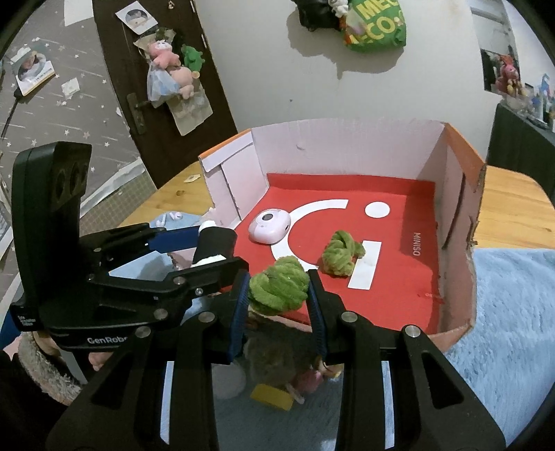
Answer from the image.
When you look at this photo, can you tell me which of the two, the surface at (401,168) or the surface at (188,94), is positioned farther away from the camera that took it?
=> The surface at (188,94).
I need the actual distance from the surface at (142,318) to the surface at (288,292), not the on-screen one.
=> 7.1cm.
The surface at (253,264) or the surface at (142,318), farther from camera?
=> The surface at (253,264).
Determine the distance from the surface at (253,264) to the surface at (401,168).
=> 21.8cm.
what depth is the surface at (351,246) at
=> 18.8cm.
Nearer to camera: the surface at (288,292), or the surface at (318,325)?
=> The surface at (318,325).
